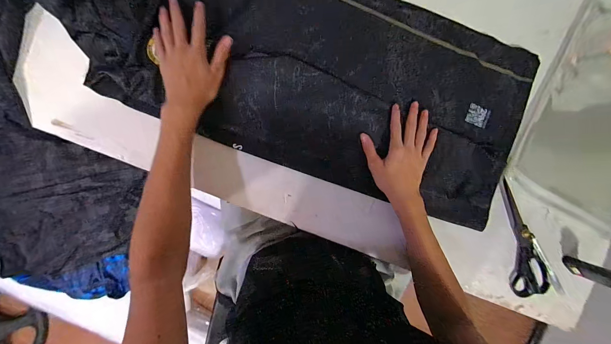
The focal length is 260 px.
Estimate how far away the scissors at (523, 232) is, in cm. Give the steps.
Opposite edges: (505, 177), (517, 296)
Physical span parallel to the image plane ≈ 22.5 cm
Span in pixels = √((517 − 505)² + (296 − 177)²) = 120 px
Depth = focal length × physical span ÷ span in pixels = 260 × 22.5 ÷ 120 = 48.8 cm
